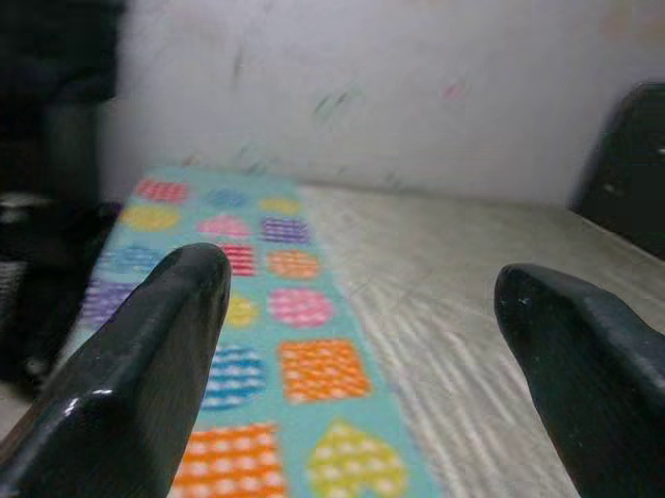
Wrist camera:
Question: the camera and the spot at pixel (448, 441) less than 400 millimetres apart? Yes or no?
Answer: no

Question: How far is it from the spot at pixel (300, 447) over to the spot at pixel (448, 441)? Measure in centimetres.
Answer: I get 21.5 centimetres.

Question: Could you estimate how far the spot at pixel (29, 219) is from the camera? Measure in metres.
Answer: 1.015 metres.

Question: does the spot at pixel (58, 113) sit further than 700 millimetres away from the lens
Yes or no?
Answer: yes

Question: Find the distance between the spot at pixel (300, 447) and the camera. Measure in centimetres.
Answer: It's 55.5 centimetres away.

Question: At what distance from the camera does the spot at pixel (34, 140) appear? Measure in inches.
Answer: That's 36.5 inches.

